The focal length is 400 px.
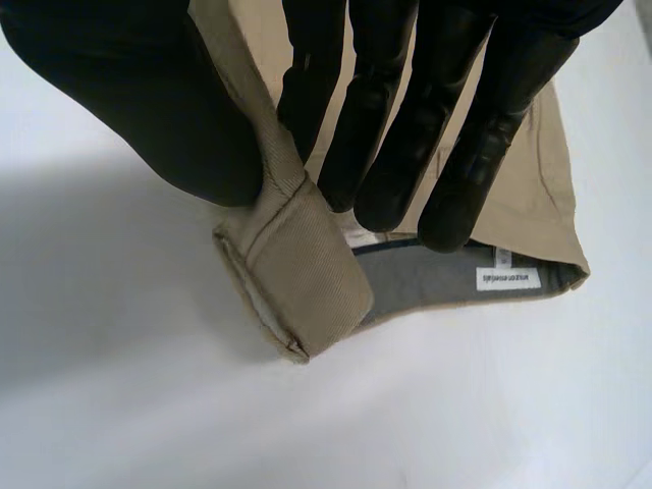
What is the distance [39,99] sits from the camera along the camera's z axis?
0.562 ft

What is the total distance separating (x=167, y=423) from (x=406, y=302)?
148 mm

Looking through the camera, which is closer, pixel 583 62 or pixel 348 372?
pixel 348 372

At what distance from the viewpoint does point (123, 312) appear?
17.4 cm

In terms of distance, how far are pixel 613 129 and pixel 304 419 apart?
503 millimetres

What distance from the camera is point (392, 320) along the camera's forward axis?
0.804ft

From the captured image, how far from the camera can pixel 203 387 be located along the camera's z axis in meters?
0.18

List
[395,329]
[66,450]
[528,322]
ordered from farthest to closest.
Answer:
[528,322] > [395,329] > [66,450]

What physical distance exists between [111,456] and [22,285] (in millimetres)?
78

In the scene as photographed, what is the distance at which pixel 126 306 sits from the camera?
0.17 meters

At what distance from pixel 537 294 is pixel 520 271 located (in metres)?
0.03

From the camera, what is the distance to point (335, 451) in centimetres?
21.0

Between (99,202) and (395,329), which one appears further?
(395,329)

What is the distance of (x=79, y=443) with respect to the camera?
15.8cm

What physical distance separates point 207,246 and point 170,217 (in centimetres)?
2.2

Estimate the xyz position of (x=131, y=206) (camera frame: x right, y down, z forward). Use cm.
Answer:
(-8.7, -1.6, 18.3)

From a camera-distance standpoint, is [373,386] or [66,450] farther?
[373,386]

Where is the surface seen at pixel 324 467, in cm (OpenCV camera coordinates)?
(0.1, 11.6, 20.5)

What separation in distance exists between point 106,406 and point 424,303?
0.18m

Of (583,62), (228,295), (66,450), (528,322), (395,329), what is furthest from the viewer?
(583,62)

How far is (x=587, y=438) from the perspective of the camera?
327mm

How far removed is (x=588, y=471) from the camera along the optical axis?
320mm

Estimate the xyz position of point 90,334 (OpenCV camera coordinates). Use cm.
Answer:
(-9.7, 3.9, 16.6)
